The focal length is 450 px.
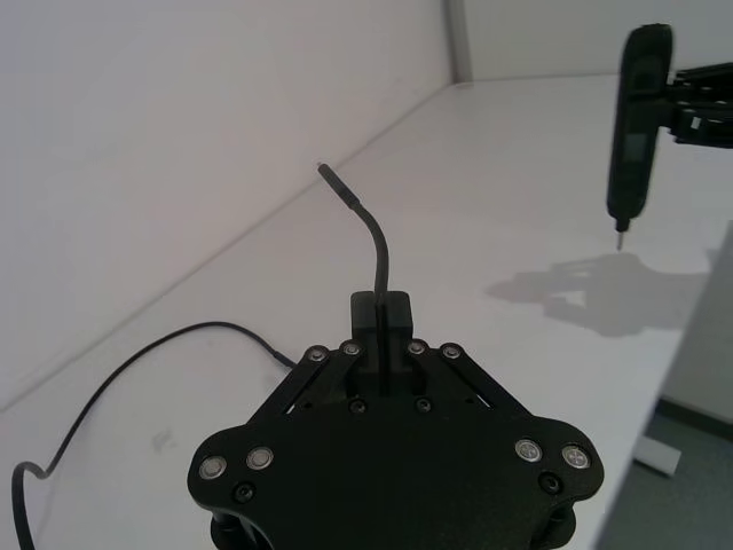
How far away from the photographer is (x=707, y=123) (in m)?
0.24

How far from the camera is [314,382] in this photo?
0.14 m

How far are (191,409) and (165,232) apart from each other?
0.25 m

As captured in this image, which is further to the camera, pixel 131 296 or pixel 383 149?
pixel 383 149

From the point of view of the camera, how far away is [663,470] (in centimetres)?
94.1

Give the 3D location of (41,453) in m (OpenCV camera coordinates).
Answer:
(-0.293, 0.160, 0.403)

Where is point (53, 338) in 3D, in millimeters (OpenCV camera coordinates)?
(-335, 67, 478)

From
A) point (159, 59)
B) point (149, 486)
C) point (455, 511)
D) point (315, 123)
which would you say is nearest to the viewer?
point (455, 511)

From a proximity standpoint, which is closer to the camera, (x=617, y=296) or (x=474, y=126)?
(x=617, y=296)

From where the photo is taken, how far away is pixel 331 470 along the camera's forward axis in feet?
0.32

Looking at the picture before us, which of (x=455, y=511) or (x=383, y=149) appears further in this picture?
(x=383, y=149)

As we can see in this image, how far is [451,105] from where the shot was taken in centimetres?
80.7

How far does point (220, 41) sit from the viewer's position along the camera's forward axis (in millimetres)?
540

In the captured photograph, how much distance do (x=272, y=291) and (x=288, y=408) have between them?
378 millimetres

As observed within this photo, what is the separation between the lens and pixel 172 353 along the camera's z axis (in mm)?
460

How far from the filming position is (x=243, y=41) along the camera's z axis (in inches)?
21.84

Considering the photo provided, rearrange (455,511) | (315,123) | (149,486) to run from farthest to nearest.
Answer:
(315,123) > (149,486) > (455,511)

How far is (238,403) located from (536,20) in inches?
29.08

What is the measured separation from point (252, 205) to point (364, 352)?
1.703 feet

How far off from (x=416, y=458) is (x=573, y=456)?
0.115 ft

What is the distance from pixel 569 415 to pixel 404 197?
0.36 metres

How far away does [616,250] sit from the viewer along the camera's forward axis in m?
0.40

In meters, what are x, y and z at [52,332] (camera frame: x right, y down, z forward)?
(-0.334, 0.060, 0.476)
